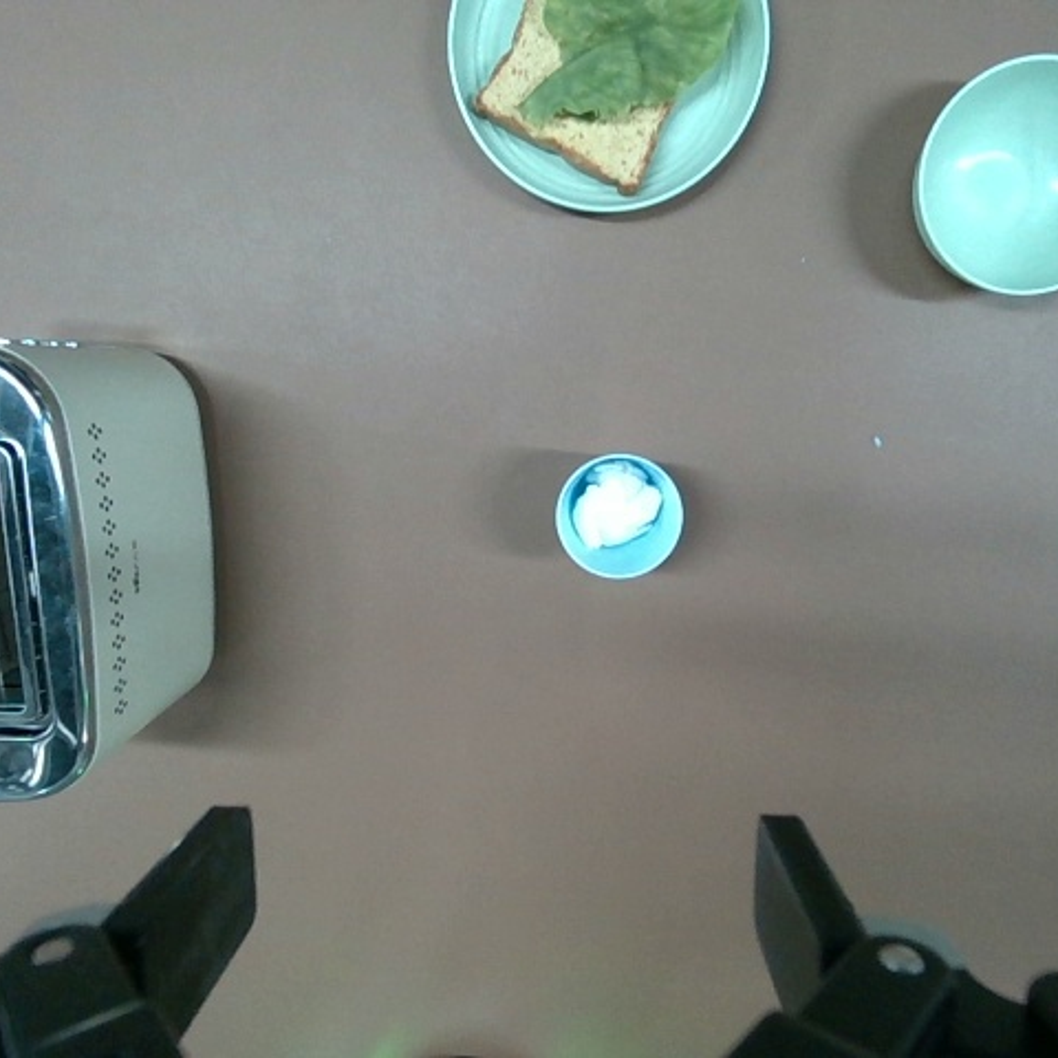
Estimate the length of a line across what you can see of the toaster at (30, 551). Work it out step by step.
Physical span ≈ 25.5 cm
Edge pixels: (30, 340), (30, 796)
Span in the image = 796 - 340 = 456 px
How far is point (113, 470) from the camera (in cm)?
47.5
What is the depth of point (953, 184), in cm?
54.3
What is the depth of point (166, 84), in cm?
55.7
